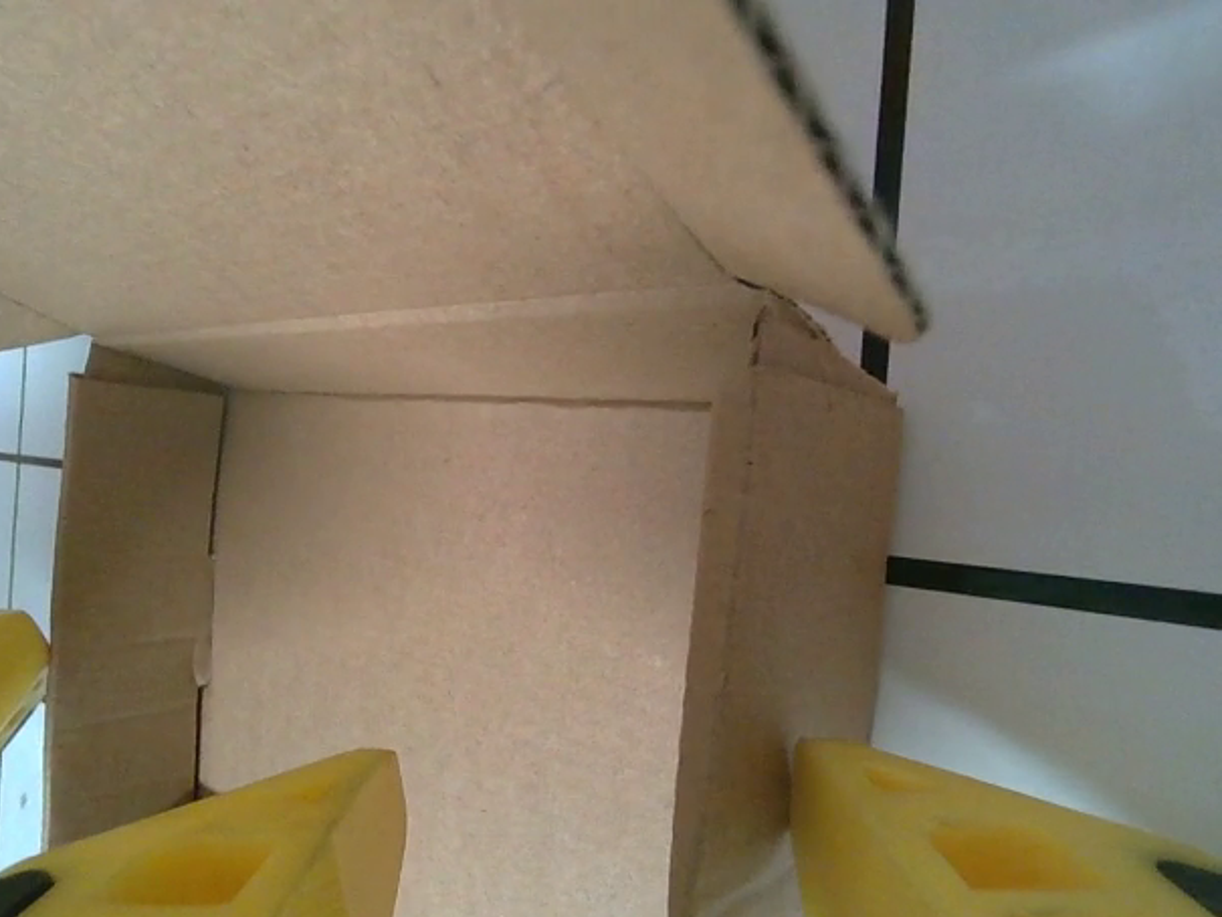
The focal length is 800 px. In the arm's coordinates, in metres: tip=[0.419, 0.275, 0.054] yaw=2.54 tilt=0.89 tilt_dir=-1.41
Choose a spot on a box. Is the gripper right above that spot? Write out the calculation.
Box: at (475, 463)
Where the gripper would land: (755, 739)
Gap right in the image ~ -0.058 m
Gap up in the image ~ 0.050 m
Image right, in the arm's axes = (cos(yaw), sin(yaw)) = (cos(2.54), sin(2.54)) = (-0.824, 0.566)
Image up, in the arm's axes = (-sin(yaw), cos(yaw)) = (-0.566, -0.824)
Move = gap right * image right + gap up * image up = -0.058 * (-0.824, 0.566) + 0.050 * (-0.566, -0.824) = (0.019, -0.074) m
Goal = tip + move = (0.419, 0.275) + (0.019, -0.074) = (0.438, 0.201) m
Length of the move = sqrt(0.019**2 + (-0.074)**2) = 0.076 m
Lined up (within 0.02 m)? 0.076 >= 0.02, so no
